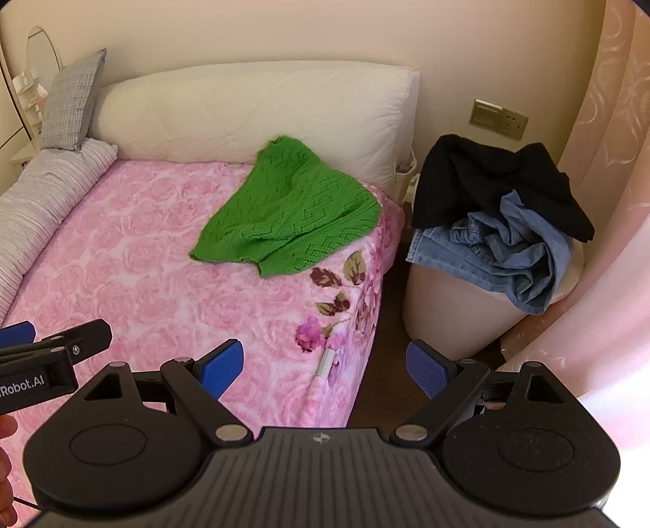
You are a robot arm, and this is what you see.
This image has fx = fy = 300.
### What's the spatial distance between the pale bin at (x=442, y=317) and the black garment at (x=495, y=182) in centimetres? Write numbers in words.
Forty centimetres.

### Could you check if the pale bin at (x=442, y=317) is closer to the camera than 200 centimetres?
Yes.

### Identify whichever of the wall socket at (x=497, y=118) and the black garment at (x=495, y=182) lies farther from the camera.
The wall socket.

